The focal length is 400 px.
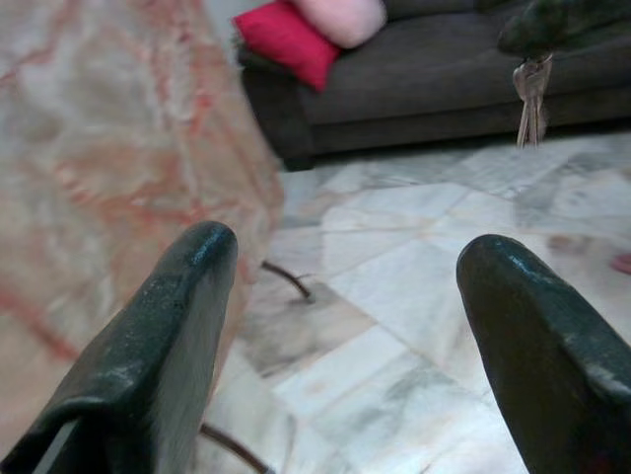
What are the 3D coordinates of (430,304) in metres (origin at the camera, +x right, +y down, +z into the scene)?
(0.289, 0.177, 1.029)

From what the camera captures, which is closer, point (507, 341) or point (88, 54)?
point (507, 341)

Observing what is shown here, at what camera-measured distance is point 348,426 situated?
0.833 metres

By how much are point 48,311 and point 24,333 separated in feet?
0.112

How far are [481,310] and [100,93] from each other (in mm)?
625

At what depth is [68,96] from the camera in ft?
1.693

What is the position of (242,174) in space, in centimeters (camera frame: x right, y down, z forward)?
(-17.2, -14.0, 91.4)

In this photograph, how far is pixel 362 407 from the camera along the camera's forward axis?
0.858 m

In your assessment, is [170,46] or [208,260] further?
[170,46]

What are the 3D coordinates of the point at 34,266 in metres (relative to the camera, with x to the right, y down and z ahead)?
(-0.320, 0.034, 0.450)

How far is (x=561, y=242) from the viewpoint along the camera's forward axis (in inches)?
43.25

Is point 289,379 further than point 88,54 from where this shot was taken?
Yes

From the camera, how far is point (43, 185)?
0.472 metres

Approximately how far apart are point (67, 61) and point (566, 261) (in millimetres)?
1146

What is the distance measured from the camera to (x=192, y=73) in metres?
0.785

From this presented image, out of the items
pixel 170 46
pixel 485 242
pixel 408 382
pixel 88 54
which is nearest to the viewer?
pixel 485 242

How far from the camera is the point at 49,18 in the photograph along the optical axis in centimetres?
50.6

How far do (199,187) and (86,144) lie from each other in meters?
0.244

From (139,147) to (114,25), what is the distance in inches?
7.28

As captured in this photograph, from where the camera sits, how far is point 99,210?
1.771ft

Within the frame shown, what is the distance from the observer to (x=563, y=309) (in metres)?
0.067

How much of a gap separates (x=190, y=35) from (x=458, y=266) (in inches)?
33.46

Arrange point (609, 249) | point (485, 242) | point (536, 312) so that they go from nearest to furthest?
point (536, 312)
point (485, 242)
point (609, 249)
